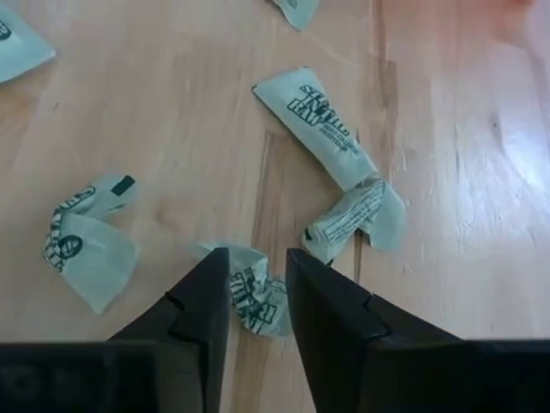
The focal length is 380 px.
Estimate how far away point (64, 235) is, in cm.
10.6
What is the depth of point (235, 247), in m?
0.136
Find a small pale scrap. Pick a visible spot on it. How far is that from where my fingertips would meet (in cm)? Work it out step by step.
Where the fingertips would meet: pixel (266, 269), depth: about 10.9 cm
Small pale scrap: pixel (91, 251), depth: about 10.8 cm
Forward = object depth - fingertip depth = 10.8 - 10.9 = -0.1 cm
Right of the fingertips: about -5.1 cm
Down from the fingertips: about -0.5 cm
Total distance = sqrt(forward^2 + right^2 + down^2) = sqrt((-0.1)^2 + (-5.1)^2 + (-0.5)^2) = 5.1 cm
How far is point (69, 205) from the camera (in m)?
0.108
